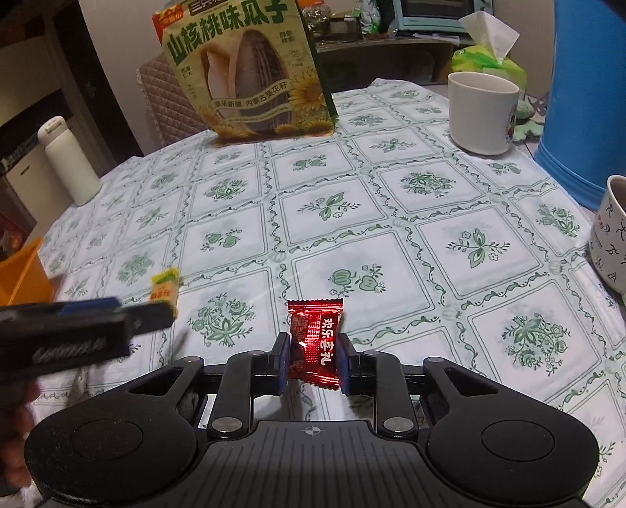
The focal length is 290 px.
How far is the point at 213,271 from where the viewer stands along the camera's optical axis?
232mm

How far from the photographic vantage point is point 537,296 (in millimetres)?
158

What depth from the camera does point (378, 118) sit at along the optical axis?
14.43 inches

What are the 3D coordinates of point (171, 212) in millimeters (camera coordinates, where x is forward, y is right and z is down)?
(309, -164, -68)

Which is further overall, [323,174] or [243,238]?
[323,174]

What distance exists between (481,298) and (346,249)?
10.5 centimetres

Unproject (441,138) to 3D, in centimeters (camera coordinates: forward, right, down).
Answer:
(30.5, 15.7, -16.1)

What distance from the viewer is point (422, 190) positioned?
0.814 ft

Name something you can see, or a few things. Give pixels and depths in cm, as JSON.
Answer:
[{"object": "counter", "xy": [391, 218], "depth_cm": 23.2}, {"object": "red candy", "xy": [315, 344], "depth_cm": 14.2}]

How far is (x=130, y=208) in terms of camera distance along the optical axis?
1.133 feet

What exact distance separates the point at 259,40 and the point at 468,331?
355 mm

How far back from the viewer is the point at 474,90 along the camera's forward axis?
21.5cm

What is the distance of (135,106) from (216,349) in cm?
134.8

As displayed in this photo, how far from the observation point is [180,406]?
0.06 meters

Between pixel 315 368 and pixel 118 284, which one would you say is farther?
pixel 118 284

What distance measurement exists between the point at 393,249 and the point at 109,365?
246mm

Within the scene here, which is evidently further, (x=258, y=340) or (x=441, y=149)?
(x=441, y=149)

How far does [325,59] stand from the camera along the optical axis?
3.360ft
